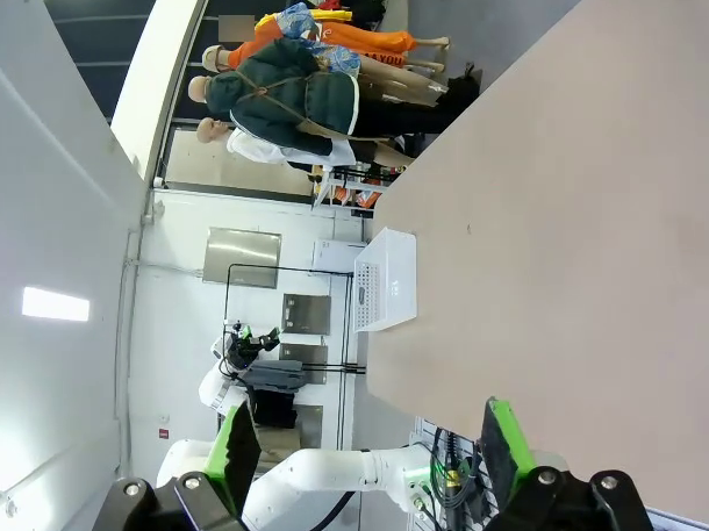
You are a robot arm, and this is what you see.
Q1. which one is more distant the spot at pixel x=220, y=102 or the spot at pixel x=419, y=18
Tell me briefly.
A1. Farther: the spot at pixel x=419, y=18

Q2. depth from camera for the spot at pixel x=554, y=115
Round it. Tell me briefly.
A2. I'd say 0.5 m.

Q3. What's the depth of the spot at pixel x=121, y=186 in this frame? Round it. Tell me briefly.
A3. I'd say 3.2 m.

